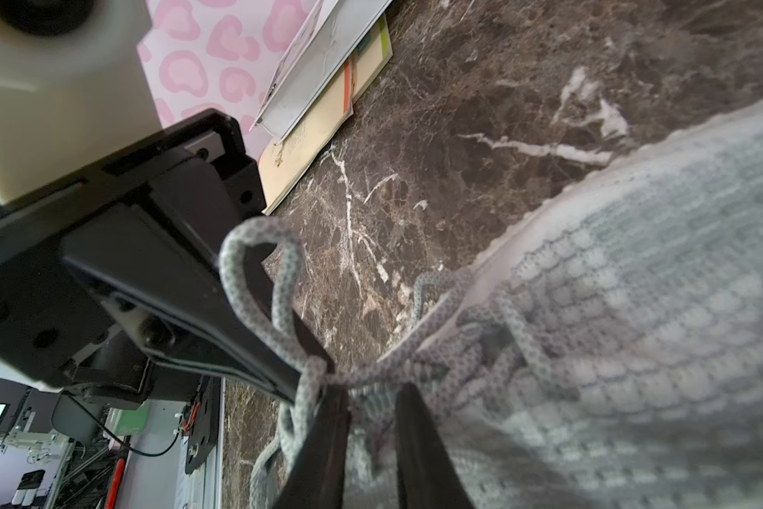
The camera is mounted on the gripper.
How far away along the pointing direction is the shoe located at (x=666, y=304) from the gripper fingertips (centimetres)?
1.3
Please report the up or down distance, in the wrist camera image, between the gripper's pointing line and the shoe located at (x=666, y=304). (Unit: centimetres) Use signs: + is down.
-2.4
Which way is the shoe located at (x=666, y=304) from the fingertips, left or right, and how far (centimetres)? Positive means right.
8.6
